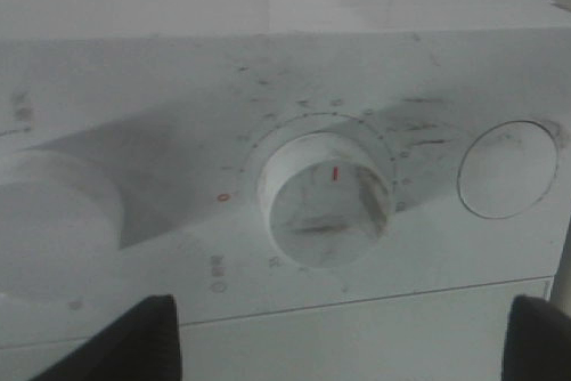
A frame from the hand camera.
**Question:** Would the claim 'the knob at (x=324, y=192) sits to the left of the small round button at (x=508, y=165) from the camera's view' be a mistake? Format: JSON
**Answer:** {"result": "no"}

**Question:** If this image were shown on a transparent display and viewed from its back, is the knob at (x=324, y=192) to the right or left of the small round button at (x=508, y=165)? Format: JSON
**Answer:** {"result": "right"}

